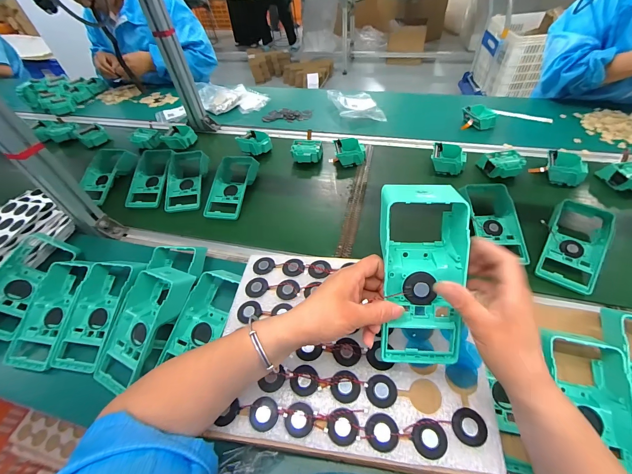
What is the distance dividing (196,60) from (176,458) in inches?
55.45

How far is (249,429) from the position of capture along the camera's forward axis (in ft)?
1.067

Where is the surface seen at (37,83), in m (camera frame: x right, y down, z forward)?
(-1.280, -0.709, 1.344)

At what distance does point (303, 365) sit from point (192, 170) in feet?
2.256

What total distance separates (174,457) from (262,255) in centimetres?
27.7

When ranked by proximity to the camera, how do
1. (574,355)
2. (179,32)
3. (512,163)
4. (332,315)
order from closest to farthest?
(332,315), (574,355), (512,163), (179,32)

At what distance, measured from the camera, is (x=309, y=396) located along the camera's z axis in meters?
0.337

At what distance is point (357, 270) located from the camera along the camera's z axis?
29.5 centimetres

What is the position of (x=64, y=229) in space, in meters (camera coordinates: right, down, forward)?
(-0.558, -0.016, 0.647)

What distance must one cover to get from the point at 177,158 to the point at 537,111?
112.7 centimetres

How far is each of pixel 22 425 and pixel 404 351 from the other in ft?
3.357

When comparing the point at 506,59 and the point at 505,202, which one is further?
the point at 506,59

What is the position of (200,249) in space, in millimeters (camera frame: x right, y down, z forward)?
(-220, 24, 555)

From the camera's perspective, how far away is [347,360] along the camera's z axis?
35.7cm

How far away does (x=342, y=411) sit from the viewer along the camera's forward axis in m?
0.325

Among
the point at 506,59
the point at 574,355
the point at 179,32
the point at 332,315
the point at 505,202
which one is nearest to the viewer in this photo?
the point at 332,315

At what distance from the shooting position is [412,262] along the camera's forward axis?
1.051ft

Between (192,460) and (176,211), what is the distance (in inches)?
21.04

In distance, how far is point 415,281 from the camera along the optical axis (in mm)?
305

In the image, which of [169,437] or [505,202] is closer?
[169,437]

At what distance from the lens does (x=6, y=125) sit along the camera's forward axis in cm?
47.5

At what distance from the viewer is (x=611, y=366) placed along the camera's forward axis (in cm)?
37.5

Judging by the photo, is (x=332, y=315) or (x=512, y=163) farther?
(x=512, y=163)
